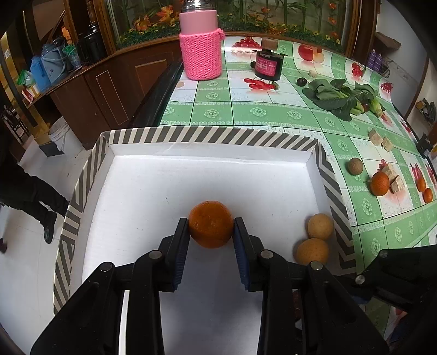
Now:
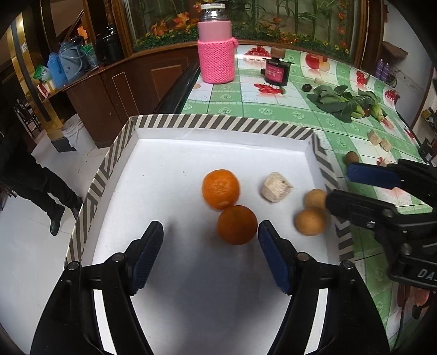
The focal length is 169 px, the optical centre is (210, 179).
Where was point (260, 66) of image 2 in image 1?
[249, 58]
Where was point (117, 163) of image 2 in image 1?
[92, 191]
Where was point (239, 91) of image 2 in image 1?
[227, 89]
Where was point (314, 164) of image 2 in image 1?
[317, 180]
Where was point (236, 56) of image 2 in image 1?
[223, 48]
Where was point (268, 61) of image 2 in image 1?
[258, 53]
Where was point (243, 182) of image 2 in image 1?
[235, 208]
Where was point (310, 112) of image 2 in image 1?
[307, 110]
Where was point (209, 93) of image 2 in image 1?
[193, 92]
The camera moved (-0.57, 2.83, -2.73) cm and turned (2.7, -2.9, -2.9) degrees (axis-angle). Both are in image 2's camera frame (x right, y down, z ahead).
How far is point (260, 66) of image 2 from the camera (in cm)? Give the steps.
Same point in image 1: (249, 58)
Lens distortion: too large to triangulate
Estimated depth ~ 38.7 cm
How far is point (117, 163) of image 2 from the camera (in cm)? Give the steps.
Same point in image 1: (92, 191)
Lens distortion: too large to triangulate
Estimated depth ~ 15.9 cm
